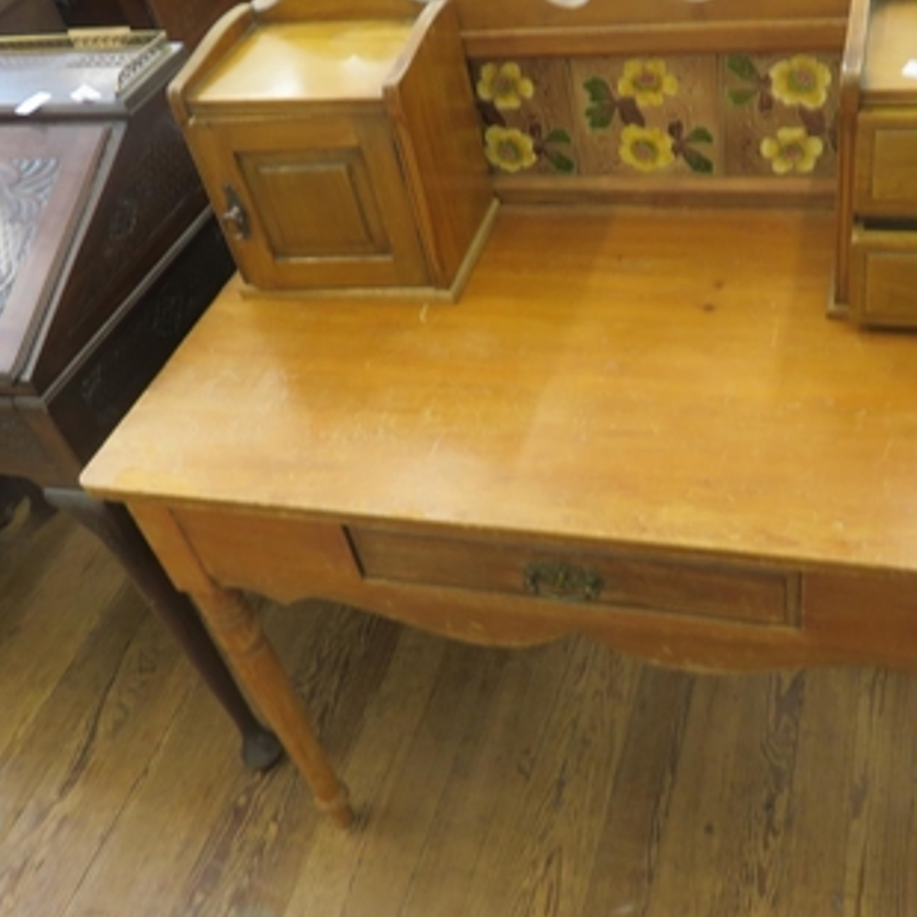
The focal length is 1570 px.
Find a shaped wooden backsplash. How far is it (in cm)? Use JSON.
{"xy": [658, 69], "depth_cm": 188.9}
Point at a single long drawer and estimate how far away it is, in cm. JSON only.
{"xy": [581, 575], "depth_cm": 173.2}
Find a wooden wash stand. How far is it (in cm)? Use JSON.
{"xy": [652, 400], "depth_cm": 173.4}
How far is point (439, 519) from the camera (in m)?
1.658
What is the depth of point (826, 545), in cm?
155.5
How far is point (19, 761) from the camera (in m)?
2.551
